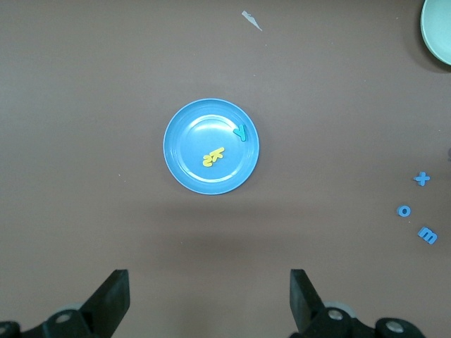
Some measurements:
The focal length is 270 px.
Need depth of the blue plate @ (210, 142) from the camera. Tell me briefly. Answer: Roughly 22.8 in from the viewpoint.
For a two-finger grasp, how wide is the blue plate @ (210, 142)? Answer in a sentence. Answer: That'd be about 7.8 in.
